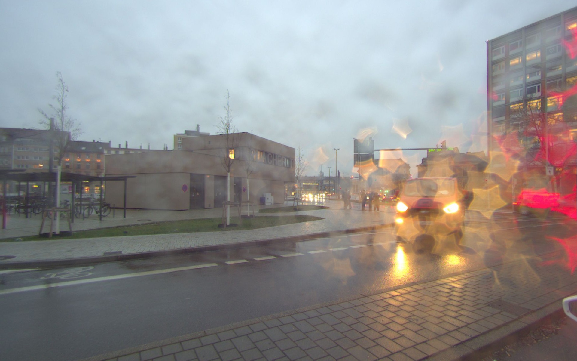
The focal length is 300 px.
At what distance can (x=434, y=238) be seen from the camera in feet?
30.0

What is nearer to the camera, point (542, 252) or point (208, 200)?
point (542, 252)

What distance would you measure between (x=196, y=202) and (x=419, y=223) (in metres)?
19.7

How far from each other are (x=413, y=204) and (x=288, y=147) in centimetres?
3251

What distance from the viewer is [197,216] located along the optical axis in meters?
18.9

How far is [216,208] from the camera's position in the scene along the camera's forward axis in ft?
76.7

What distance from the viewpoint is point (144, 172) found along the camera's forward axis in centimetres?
2452

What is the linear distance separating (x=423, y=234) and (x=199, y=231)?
25.1ft

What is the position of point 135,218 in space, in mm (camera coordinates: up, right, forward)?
(-2017, -8978, 17137)

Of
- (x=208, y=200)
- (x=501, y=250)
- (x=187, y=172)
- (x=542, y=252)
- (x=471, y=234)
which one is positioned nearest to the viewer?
(x=542, y=252)

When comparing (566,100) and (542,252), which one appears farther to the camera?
(566,100)

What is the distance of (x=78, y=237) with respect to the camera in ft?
31.2

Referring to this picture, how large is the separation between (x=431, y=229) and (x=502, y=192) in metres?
63.1

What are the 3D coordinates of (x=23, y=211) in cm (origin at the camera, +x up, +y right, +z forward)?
(-186, -1767, 1957)

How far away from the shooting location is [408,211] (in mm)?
9656

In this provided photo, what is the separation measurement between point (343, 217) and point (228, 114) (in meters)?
8.17

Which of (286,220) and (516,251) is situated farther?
(286,220)

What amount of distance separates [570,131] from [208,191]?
23239 mm

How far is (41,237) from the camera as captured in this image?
32.5 ft

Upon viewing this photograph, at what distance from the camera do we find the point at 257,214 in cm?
1983

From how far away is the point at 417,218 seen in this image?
943 cm

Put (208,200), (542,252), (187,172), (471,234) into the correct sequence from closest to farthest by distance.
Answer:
(542,252)
(471,234)
(187,172)
(208,200)

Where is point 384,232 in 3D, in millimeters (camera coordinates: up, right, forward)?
(-1580, 3123, 9881)
